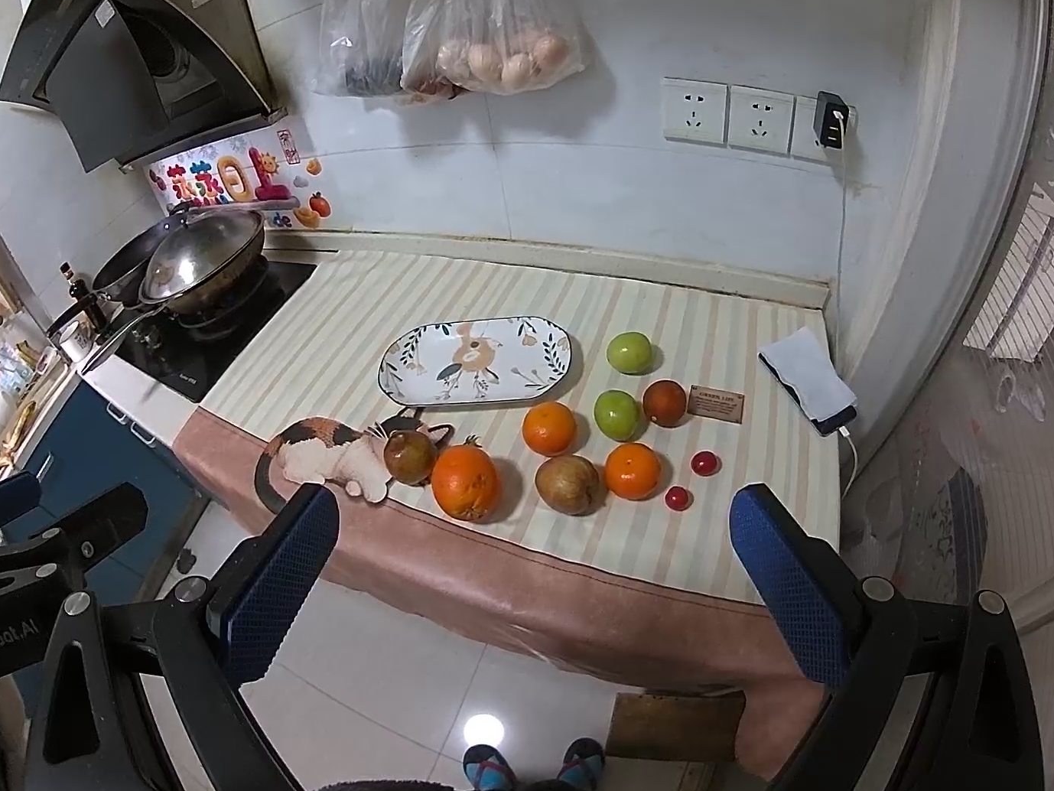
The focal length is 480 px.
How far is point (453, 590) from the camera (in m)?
0.456
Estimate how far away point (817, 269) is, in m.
0.643
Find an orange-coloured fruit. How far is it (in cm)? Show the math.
Position in the image: (547, 431)
Edges: (530, 447), (568, 409)
Size in the image = sqrt((568 - 530)^2 + (447 - 409)^2) = 54 px
Actual size ≈ 6.4 cm
Distance = focal length * actual size / size in the image = 480 * 6.4 / 54 = 56.9 cm
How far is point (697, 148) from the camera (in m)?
0.587
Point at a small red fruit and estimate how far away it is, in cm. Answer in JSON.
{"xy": [704, 462], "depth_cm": 50.7}
